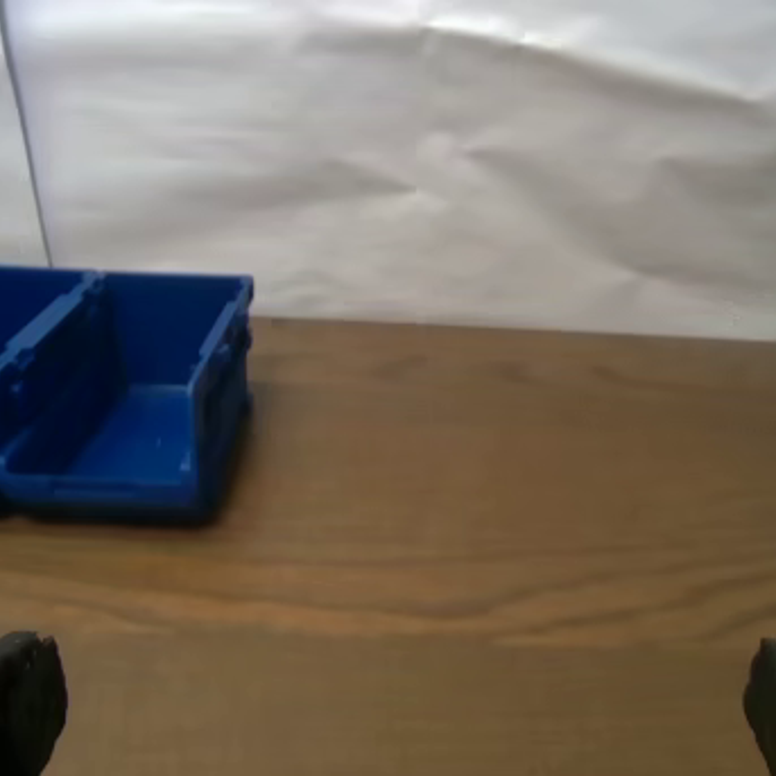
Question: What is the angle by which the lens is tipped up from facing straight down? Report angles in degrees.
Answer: 62 deg

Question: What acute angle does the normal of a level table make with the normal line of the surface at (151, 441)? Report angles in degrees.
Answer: 1 deg

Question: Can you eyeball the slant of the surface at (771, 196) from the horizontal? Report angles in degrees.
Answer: 90 deg

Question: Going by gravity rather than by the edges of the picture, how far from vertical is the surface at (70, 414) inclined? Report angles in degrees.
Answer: 2 deg

